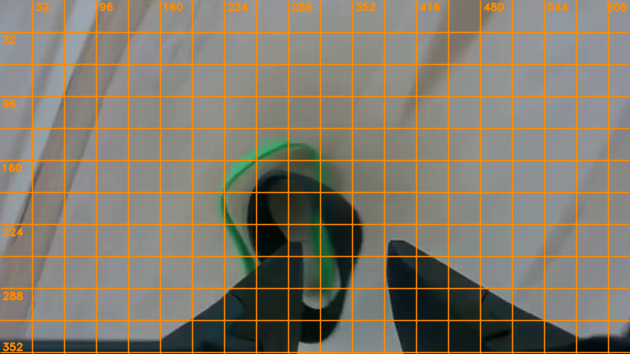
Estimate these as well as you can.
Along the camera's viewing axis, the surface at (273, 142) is 14.1 cm out.
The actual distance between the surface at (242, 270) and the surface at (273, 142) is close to 4.8 cm.
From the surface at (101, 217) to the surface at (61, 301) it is 3.5 cm.
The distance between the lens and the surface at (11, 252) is 13.9 cm.
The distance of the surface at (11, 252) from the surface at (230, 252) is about 7.7 cm.
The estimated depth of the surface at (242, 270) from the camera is 14.6 cm.
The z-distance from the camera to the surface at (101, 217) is 14.0 cm.
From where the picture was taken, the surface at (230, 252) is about 14.5 cm away.
